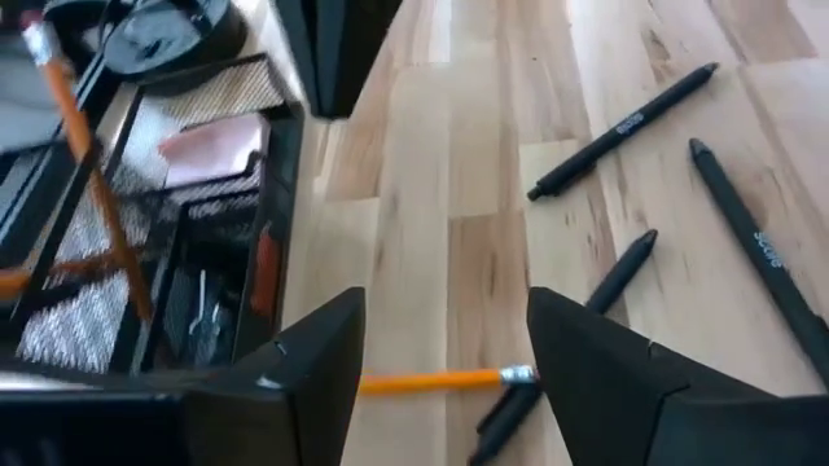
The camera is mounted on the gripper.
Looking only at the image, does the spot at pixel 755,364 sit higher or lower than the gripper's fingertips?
lower
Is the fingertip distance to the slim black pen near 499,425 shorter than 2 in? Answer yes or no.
no
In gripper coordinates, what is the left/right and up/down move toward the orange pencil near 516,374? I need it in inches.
right by 1.4 in / down by 2.9 in
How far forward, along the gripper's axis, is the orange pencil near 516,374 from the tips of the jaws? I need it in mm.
roughly 66 mm
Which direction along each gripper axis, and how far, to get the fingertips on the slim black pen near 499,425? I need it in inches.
right by 1.0 in / down by 3.4 in / forward by 1.9 in
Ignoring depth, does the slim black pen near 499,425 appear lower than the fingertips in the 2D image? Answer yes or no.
yes
